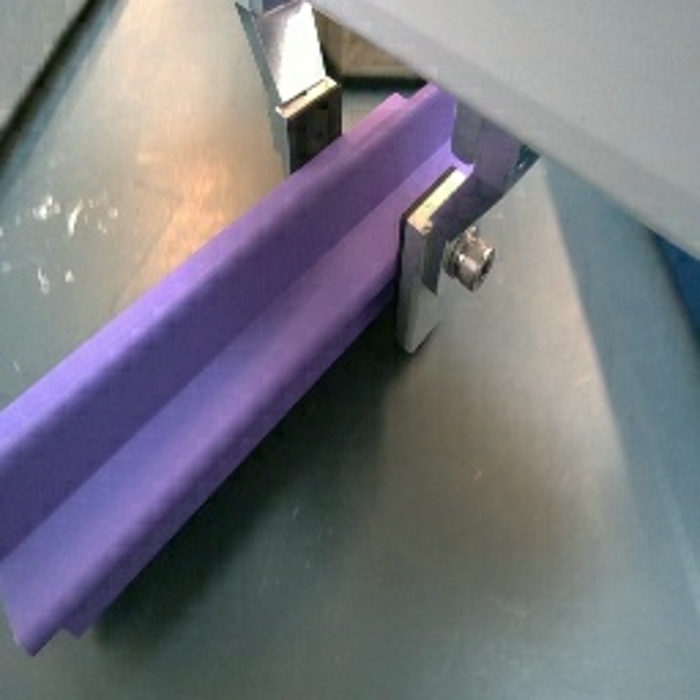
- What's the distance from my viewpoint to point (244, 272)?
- Around 12.1 centimetres.
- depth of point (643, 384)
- Around 13.6 centimetres.
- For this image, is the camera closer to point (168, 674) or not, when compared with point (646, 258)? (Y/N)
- Y.
